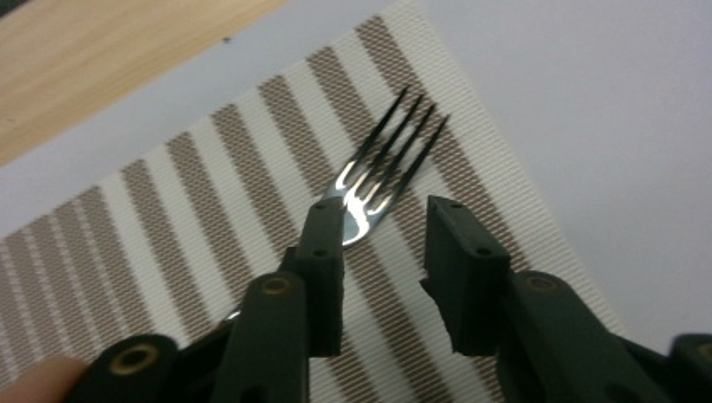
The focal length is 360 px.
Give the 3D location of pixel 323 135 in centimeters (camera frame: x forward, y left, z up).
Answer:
(14.7, 1.3, 2.7)

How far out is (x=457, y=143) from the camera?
5.51 inches

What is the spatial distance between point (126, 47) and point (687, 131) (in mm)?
244

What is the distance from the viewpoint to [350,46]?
0.500ft

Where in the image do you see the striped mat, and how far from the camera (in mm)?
[167,219], 150 mm

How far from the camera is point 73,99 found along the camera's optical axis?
0.18m

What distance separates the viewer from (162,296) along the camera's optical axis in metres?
0.14

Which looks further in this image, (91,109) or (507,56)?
(91,109)

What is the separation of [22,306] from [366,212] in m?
0.15

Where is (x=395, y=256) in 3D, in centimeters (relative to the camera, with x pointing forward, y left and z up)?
(13.5, -1.5, -2.1)

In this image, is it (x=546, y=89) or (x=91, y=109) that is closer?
(x=546, y=89)

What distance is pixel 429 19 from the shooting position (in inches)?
5.92

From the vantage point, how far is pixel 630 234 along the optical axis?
0.13m

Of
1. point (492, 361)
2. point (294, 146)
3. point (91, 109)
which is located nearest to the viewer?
point (492, 361)

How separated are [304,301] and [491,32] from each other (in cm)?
13.5

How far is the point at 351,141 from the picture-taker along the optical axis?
0.476 feet

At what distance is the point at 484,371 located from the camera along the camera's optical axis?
12.6 centimetres

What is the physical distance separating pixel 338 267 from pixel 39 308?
0.505 ft
